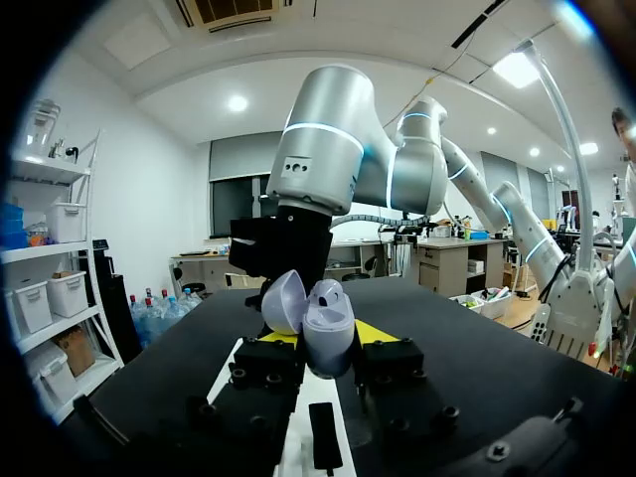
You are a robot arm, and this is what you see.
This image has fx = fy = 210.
| pixel 428,323 vs the case at 328,333 farther | pixel 428,323 |
| pixel 376,234 rearward offset from pixel 420,327 | 2516 mm |
| pixel 251,143 vs pixel 296,123 nearer | pixel 296,123 |
| pixel 211,235 range from camera | 2792 mm |
